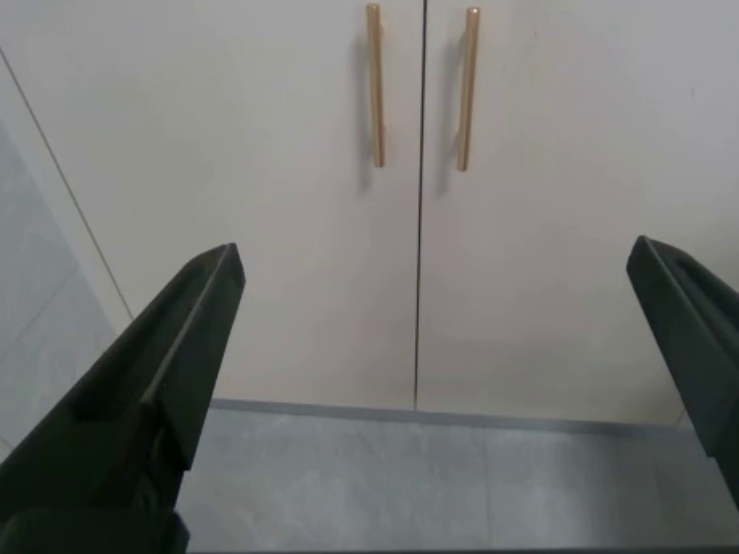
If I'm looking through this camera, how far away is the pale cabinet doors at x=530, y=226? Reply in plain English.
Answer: Around 54.7cm.
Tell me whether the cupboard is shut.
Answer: Yes, it is shut.
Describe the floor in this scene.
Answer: The floor is grey with a smooth, tile-like look and faint seams.
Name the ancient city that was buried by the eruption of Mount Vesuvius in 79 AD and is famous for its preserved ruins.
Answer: Pompeii
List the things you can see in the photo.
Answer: I can see two pale cabinet doors, two gold bar handles, a grey floor and the dark gripper fingers at the sides.
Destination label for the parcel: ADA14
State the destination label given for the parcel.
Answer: The destination label for the parcel is ADA14.
